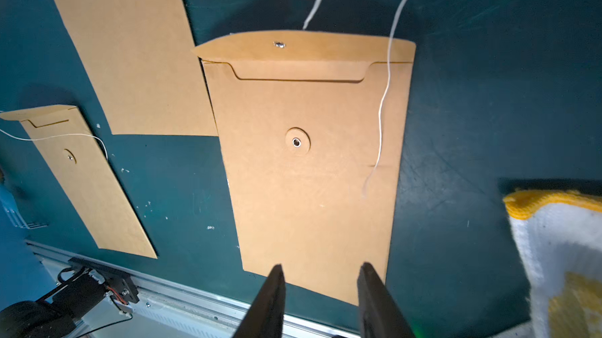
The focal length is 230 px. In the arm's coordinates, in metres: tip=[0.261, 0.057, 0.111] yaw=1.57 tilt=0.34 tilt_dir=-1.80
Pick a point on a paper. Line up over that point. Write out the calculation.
Paper: pixel (302, 91)
Where the gripper would land: (360, 169)
Offset right in the picture ≈ -0.050 m
Offset up in the picture ≈ 0.056 m
Picture right, in the arm's axes = (cos(yaw), sin(yaw)) = (cos(1.57), sin(1.57)) = (0.001, 1.000)
Picture up, in the arm's axes = (-sin(yaw), cos(yaw)) = (-1.000, 0.001)
Move = offset right · picture right + offset up · picture up = -0.050 · (0.001, 1.000) + 0.056 · (-1.000, 0.001) = (-0.056, -0.050) m
Target = tip + move = (0.261, 0.057) + (-0.056, -0.050) = (0.205, 0.007) m
Distance to move = √((-0.056)² + (-0.050)²) = 0.075 m
Already lined up (within 0.02 m)? 0.075 ≥ 0.02, so no
